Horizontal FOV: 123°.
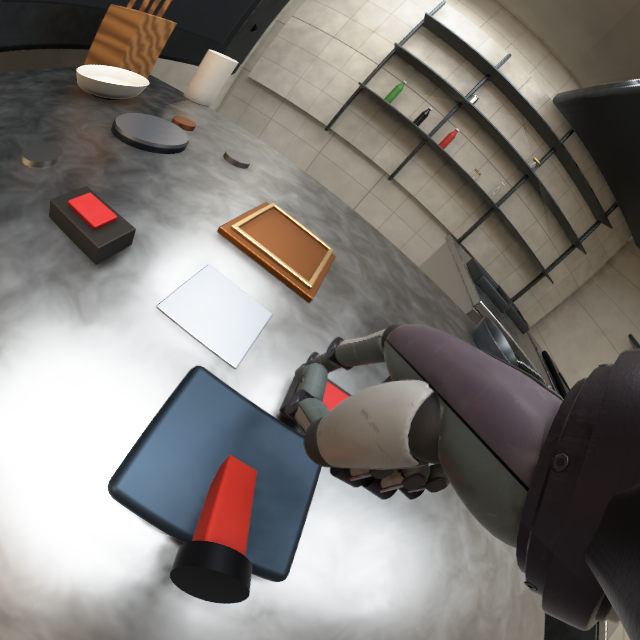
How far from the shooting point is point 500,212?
203.1cm

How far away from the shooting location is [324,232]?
0.547 m

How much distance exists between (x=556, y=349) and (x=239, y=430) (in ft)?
10.872

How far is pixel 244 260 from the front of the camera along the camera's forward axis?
0.347m

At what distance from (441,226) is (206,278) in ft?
9.093

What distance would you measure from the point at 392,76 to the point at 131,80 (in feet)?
7.643

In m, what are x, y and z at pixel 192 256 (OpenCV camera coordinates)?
(-0.138, -0.069, 0.296)

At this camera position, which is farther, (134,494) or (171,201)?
(171,201)

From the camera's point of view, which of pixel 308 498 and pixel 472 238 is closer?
pixel 308 498

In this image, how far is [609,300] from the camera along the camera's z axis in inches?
77.77

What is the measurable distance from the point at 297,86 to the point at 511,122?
6.309 ft

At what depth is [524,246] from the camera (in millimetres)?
2289

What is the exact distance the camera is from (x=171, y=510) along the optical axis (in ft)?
0.435

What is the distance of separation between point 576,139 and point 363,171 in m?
2.149

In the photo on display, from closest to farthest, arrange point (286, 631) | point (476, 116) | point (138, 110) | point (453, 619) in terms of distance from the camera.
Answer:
point (286, 631)
point (453, 619)
point (138, 110)
point (476, 116)

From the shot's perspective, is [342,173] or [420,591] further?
[342,173]

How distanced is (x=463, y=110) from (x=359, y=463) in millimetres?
2829

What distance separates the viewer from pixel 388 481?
0.120 metres

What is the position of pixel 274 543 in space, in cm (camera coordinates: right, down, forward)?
(-3.0, 14.6, 15.4)

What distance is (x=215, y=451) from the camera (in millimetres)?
175

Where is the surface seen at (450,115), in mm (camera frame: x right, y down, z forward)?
(1062, -1664, 1859)

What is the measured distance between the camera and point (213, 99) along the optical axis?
26.09 inches

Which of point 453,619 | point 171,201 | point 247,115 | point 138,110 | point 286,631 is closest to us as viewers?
point 286,631
